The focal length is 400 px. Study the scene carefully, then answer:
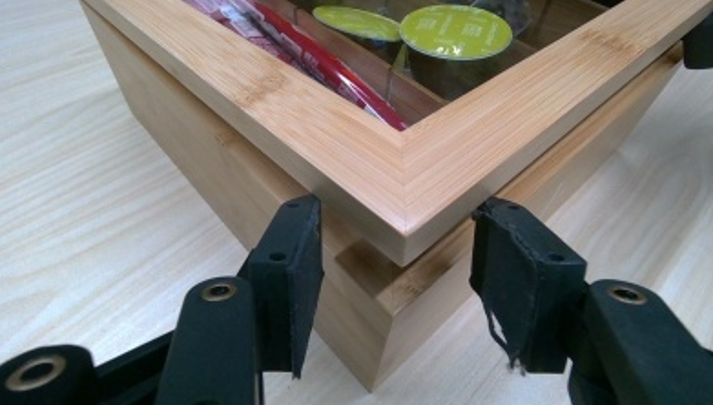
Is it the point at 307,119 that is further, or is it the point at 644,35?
the point at 644,35

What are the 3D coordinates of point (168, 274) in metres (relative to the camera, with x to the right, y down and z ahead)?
(-0.089, 0.034, 0.189)

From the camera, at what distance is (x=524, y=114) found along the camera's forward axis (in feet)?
0.34

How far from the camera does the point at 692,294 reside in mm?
193

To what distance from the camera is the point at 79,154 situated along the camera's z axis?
0.776 ft

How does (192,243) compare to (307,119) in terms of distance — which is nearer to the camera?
(307,119)

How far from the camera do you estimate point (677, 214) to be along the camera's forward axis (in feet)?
0.74

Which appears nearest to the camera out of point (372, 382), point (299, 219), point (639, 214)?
point (299, 219)

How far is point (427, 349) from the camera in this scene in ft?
0.56

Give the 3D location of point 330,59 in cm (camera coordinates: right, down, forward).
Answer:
(-1.2, -6.5, 18.2)

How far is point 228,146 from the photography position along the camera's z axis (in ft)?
0.43

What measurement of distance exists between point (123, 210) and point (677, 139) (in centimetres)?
35.8

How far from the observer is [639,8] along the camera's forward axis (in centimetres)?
16.8

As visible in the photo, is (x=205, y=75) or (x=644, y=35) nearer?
(x=205, y=75)

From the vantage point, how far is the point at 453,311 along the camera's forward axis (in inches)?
6.91

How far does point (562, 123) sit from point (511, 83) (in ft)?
0.07

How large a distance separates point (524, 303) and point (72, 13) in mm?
424

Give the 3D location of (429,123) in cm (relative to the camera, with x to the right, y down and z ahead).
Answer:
(1.8, -2.0, 10.0)

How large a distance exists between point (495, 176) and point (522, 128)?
0.055ft

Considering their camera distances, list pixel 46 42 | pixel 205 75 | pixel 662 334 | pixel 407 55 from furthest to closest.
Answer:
pixel 46 42, pixel 407 55, pixel 205 75, pixel 662 334

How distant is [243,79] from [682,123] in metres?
0.32

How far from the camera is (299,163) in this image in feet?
0.31

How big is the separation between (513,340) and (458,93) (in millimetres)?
139
